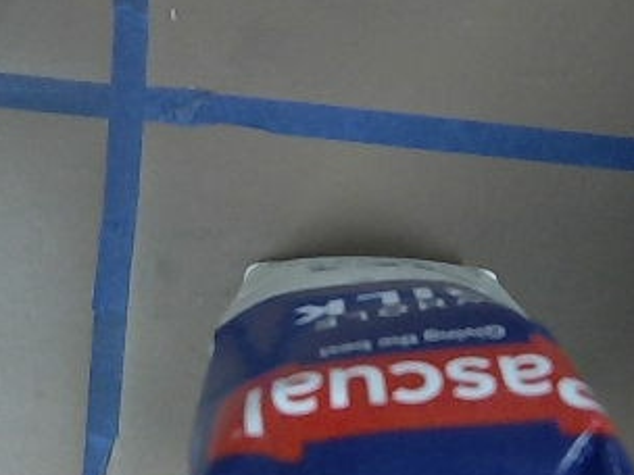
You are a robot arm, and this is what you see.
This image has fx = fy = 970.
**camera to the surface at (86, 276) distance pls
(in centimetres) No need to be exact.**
30 cm.

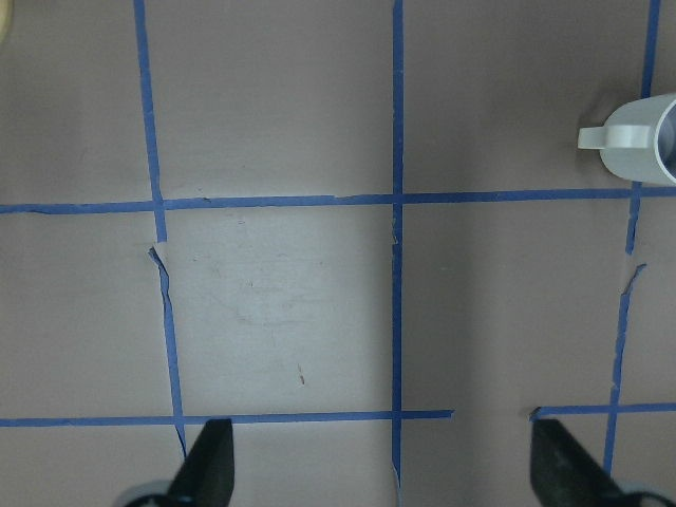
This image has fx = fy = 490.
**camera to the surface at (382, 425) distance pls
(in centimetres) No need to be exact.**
55 cm.

